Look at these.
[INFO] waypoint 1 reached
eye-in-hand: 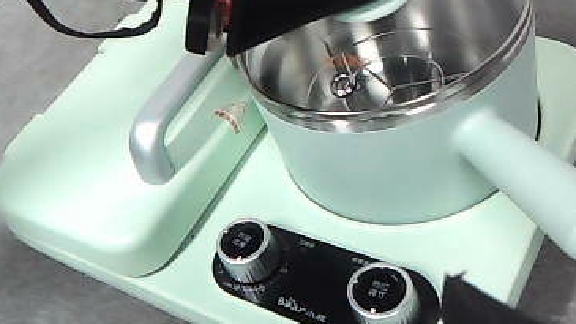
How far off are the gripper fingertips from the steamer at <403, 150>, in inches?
10.0 inches
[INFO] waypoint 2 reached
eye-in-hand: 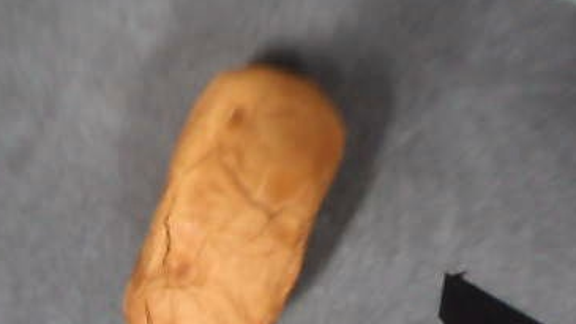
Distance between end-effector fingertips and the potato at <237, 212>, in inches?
2.9 inches
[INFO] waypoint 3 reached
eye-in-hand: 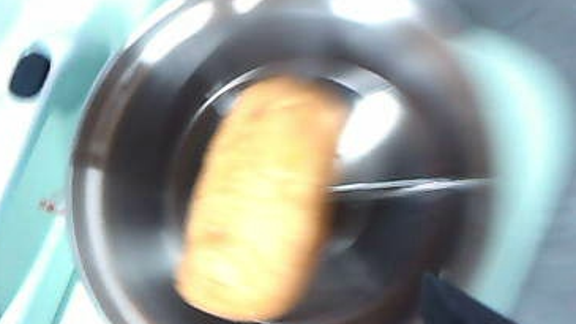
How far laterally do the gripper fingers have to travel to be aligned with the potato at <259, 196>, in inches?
Right by 0.9 inches
